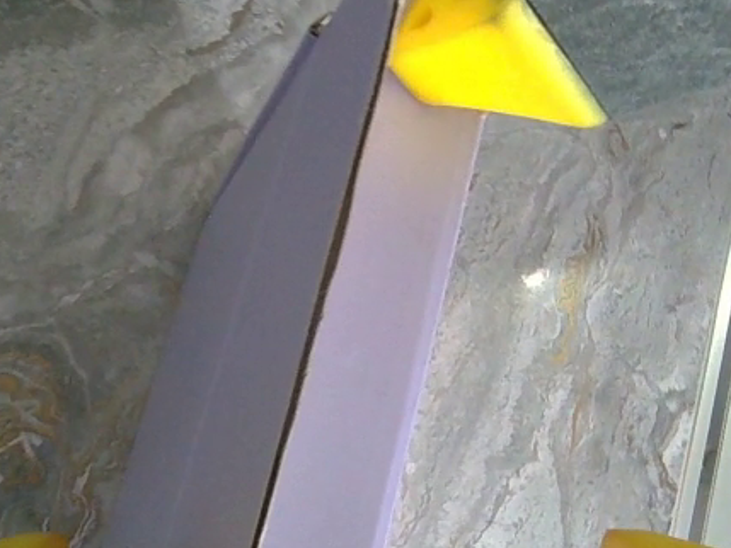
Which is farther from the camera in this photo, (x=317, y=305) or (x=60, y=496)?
(x=60, y=496)

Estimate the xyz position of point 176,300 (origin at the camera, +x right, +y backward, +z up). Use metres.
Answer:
(-0.073, -0.253, -0.010)

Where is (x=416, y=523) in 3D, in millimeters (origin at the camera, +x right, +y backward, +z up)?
(21, -270, -103)

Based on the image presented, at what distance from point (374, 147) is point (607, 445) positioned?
0.796ft

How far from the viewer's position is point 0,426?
222 mm

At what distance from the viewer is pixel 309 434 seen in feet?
0.34

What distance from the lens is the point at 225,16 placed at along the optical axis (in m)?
0.28

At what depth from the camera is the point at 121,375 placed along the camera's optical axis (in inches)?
9.46

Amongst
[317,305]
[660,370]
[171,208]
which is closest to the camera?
[317,305]

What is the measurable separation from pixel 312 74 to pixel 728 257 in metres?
0.30

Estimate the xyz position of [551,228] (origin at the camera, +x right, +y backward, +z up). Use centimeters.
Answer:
(8.7, -32.3, 2.1)

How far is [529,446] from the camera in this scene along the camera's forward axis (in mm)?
296

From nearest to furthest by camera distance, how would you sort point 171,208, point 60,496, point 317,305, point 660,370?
point 317,305 → point 60,496 → point 171,208 → point 660,370

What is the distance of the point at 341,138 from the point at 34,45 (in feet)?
0.64

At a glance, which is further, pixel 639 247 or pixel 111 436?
pixel 639 247

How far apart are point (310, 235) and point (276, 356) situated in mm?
22

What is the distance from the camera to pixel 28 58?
25.0cm

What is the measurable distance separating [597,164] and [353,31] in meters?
0.24

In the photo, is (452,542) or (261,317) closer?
(261,317)

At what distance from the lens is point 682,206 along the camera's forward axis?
355mm

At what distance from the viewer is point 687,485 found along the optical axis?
324 millimetres

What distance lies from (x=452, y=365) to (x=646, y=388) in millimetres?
105

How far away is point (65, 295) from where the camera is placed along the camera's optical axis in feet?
0.78
